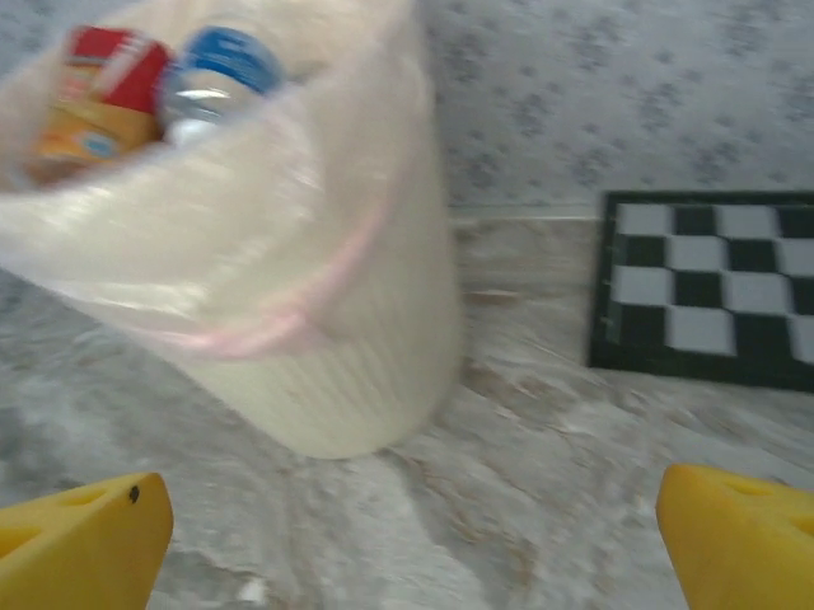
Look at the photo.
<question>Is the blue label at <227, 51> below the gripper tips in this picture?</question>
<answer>No</answer>
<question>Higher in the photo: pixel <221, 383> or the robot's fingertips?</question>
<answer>Pixel <221, 383></answer>
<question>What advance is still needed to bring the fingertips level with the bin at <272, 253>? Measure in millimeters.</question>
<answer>~135 millimeters</answer>
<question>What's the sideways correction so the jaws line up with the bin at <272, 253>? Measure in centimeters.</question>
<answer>5.9 centimeters to the left</answer>
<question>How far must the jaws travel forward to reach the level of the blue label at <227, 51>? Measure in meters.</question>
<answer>~0.223 meters</answer>
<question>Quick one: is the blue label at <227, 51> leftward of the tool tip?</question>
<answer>Yes</answer>
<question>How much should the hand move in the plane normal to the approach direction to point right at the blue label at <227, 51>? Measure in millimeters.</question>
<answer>96 millimeters to the left, 82 millimeters up</answer>
